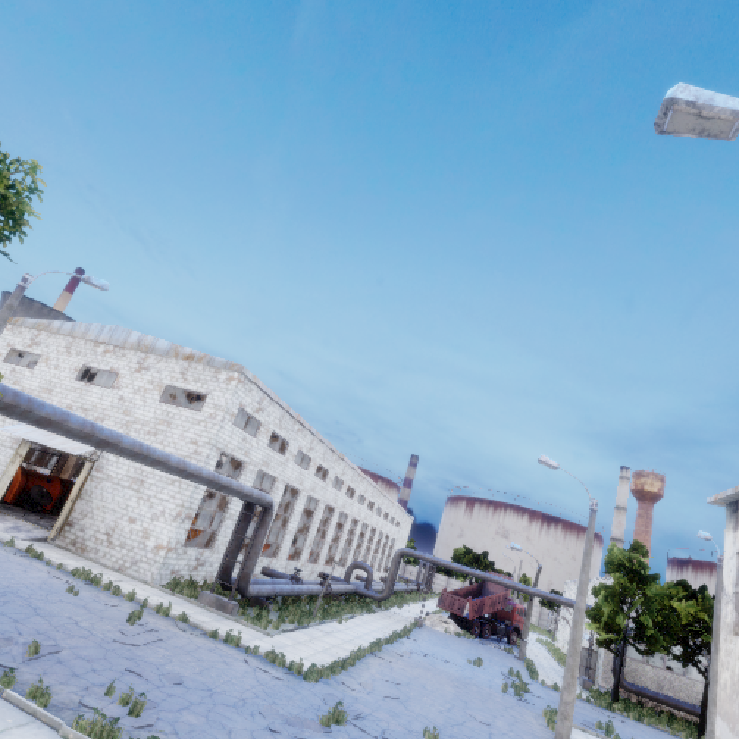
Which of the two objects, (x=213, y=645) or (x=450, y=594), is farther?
(x=450, y=594)

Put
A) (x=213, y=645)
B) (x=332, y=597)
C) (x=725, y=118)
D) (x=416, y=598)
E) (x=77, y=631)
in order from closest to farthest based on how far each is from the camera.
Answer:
(x=725, y=118) < (x=77, y=631) < (x=213, y=645) < (x=332, y=597) < (x=416, y=598)

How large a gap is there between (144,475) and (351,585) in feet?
69.2

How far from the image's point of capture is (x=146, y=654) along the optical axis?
1289 cm

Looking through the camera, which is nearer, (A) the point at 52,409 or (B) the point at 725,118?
(B) the point at 725,118

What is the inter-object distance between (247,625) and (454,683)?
996 centimetres

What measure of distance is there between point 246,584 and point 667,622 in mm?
25912

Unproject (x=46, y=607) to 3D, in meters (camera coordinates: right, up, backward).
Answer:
(-9.88, -7.31, -14.05)

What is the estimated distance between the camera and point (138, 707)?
9433 mm

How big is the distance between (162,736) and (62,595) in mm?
9280

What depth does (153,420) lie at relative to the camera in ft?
83.5

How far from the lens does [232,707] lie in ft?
37.1

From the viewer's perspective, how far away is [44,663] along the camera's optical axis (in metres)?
10.4

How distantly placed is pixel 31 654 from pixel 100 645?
235 cm

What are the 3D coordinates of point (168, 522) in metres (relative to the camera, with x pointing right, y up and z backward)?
(-9.91, -7.58, -22.78)

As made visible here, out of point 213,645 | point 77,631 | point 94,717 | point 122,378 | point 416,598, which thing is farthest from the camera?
point 416,598

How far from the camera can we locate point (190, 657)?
13.8 metres

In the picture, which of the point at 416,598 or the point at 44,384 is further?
the point at 416,598

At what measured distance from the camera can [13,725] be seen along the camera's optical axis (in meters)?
7.84

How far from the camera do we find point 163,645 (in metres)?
14.0

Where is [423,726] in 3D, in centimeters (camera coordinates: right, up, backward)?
(167, -1113, -1435)

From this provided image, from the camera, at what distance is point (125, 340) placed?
2796 cm

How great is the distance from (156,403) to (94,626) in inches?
548
